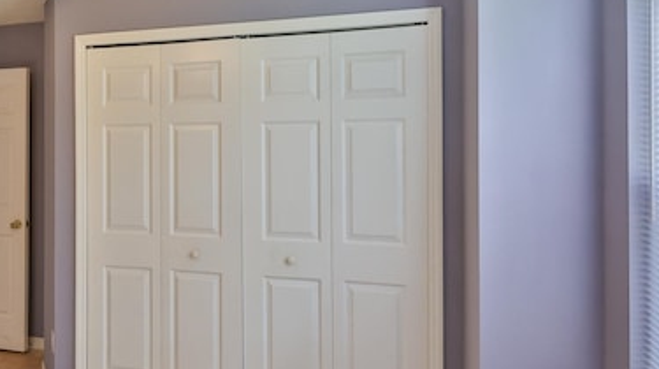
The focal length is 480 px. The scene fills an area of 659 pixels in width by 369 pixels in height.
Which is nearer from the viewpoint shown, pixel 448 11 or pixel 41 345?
pixel 448 11

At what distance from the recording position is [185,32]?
241 centimetres

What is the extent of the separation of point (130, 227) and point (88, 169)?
16.3 inches

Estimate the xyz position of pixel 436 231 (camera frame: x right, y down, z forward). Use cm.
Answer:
(47, 21, 236)

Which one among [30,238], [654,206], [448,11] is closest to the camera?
[654,206]

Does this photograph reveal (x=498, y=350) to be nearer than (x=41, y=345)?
Yes

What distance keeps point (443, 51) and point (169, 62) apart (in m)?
1.39

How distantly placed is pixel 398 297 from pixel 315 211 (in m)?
0.56

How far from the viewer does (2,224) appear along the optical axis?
10.6 feet

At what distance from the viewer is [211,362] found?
2.53 metres

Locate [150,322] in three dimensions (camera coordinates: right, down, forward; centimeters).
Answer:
(-100, 77, 257)

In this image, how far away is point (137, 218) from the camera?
253cm

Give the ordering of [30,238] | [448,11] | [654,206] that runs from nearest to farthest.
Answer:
[654,206] < [448,11] < [30,238]

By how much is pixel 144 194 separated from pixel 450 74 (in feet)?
5.52

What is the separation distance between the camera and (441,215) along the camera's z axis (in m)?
2.36

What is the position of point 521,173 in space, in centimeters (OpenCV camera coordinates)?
(73, -5, 203)

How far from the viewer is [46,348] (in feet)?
9.29

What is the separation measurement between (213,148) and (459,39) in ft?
4.29

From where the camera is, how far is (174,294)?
2538 millimetres

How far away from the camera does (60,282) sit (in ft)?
8.48

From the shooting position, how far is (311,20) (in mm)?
2338

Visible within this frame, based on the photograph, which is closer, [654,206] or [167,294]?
[654,206]

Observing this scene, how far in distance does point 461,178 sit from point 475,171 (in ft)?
0.80
